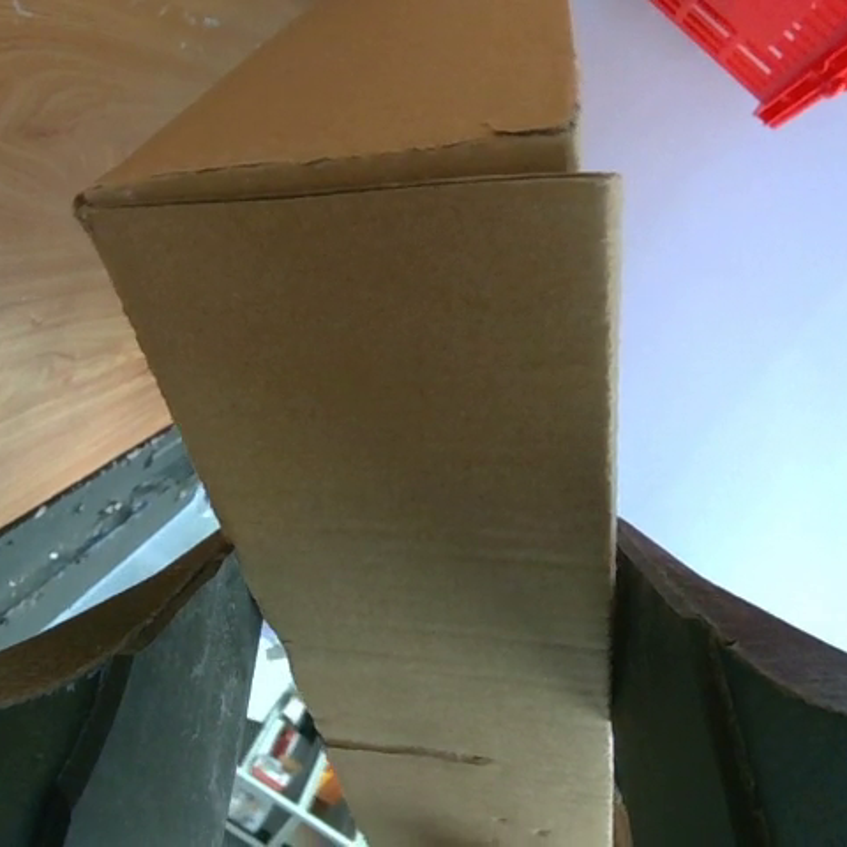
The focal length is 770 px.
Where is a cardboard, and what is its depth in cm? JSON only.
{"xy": [352, 230], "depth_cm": 7.8}
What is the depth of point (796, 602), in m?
0.933
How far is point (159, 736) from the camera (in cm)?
8.7
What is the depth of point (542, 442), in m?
0.092
